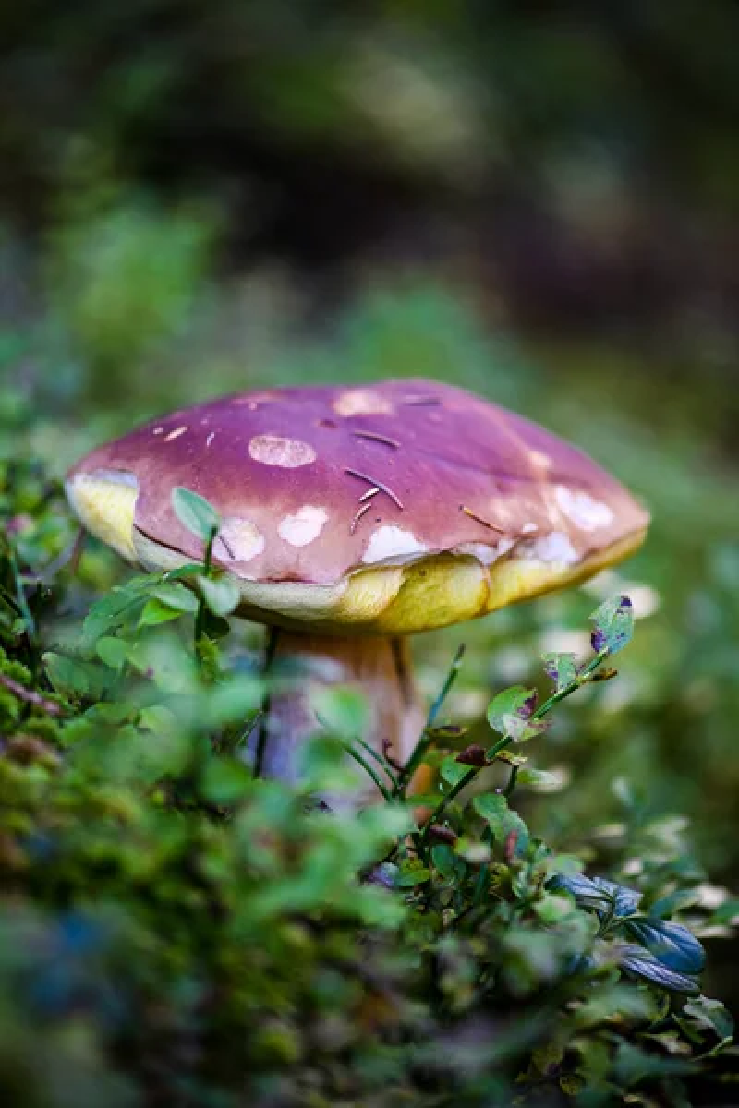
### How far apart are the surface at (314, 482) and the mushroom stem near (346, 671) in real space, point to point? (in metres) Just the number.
0.071

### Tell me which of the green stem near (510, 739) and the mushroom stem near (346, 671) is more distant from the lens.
mushroom stem

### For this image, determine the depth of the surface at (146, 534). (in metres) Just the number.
0.305

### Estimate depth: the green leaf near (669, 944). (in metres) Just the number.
0.285

